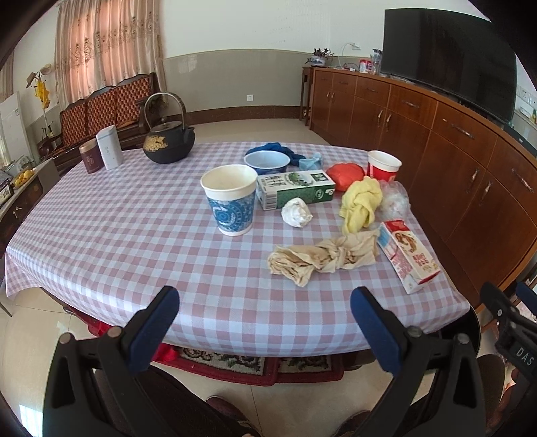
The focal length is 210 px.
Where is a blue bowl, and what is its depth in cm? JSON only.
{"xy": [263, 161], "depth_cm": 40.1}
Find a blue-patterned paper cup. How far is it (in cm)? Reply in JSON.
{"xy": [237, 207], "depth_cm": 25.8}
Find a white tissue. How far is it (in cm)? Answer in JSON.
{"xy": [295, 211], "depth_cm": 28.4}
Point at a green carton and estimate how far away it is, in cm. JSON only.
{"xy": [312, 185], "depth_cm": 32.7}
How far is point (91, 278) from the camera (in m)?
0.23
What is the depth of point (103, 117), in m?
1.69
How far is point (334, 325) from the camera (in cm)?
19.8
